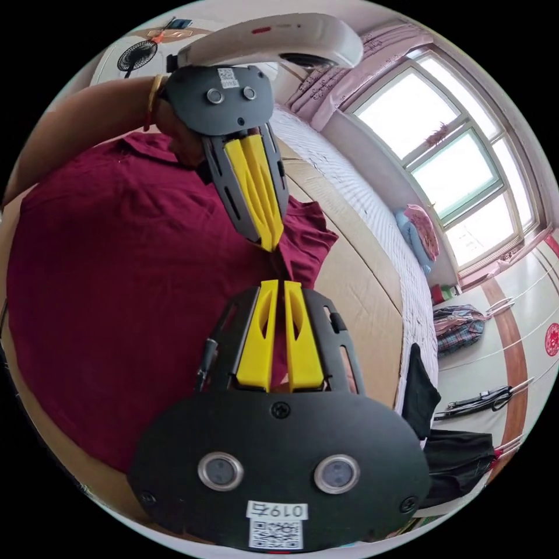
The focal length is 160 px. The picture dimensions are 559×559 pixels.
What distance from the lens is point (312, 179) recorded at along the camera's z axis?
86.2 centimetres

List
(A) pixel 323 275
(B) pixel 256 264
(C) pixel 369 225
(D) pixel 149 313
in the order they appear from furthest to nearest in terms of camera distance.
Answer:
(C) pixel 369 225 → (A) pixel 323 275 → (B) pixel 256 264 → (D) pixel 149 313

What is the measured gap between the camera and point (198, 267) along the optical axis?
0.306m

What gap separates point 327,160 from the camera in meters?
1.562

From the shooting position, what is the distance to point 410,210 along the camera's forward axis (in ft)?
7.212

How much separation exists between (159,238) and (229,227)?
170mm

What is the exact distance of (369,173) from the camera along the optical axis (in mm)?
2706

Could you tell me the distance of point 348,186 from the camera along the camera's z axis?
151.3 centimetres

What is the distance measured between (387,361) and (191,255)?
0.786 metres

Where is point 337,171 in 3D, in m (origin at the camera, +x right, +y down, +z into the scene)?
(0.649, -1.225, 1.544)

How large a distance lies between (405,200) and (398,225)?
36.52 inches

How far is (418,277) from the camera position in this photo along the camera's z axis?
1.878 metres

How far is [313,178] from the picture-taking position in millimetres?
875

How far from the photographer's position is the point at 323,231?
0.605m

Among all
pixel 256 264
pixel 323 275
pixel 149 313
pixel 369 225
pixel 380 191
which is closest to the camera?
pixel 149 313

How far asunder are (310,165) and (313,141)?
4.578 feet

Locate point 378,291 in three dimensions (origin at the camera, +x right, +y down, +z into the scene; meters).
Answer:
(0.494, 0.057, 0.717)

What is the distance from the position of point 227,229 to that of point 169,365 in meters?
0.317

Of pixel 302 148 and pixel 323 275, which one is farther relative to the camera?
pixel 302 148

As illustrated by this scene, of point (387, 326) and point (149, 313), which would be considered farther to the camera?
point (387, 326)

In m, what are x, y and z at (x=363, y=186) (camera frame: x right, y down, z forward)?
(1.273, -1.422, 2.057)

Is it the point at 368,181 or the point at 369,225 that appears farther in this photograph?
the point at 368,181

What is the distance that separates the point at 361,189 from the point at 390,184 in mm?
1699
